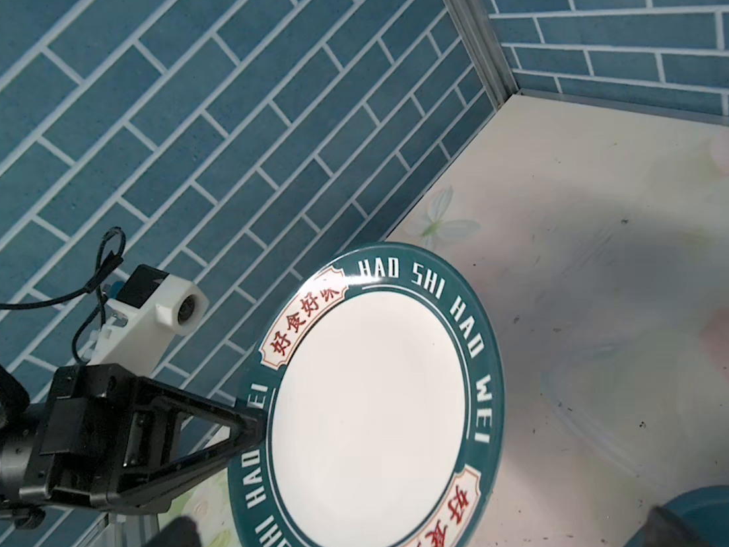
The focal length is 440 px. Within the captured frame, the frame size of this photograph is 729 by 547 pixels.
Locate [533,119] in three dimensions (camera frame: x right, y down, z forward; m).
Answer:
(0.225, -0.188, 0.565)

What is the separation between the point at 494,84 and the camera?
0.655 meters

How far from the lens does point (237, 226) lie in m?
0.585

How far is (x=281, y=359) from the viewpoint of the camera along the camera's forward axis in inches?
11.33

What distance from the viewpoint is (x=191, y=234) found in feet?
1.852

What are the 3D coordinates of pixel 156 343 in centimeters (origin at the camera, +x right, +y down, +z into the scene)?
(-13.2, 4.3, 30.5)

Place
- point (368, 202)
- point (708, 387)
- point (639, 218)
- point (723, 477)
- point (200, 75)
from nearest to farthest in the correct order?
1. point (723, 477)
2. point (708, 387)
3. point (639, 218)
4. point (200, 75)
5. point (368, 202)

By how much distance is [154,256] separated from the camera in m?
0.556

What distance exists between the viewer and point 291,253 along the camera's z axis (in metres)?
0.632

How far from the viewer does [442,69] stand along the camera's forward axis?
0.631 metres

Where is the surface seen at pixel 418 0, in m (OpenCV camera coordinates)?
(0.075, -0.332, 0.581)

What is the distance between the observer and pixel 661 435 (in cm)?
29.1

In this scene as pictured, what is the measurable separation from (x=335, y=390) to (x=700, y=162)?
38.7 centimetres

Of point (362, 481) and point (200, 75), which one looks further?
point (200, 75)

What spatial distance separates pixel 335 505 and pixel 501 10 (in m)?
0.583

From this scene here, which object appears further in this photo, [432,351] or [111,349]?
[111,349]

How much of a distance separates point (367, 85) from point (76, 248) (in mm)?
382

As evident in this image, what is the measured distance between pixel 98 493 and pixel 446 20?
617 millimetres

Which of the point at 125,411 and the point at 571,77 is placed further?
the point at 571,77

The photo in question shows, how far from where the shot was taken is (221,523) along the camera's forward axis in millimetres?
512

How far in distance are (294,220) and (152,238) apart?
169 mm

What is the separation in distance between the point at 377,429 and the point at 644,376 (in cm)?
22.2

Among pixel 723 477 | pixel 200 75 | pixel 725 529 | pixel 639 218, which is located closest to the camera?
pixel 725 529
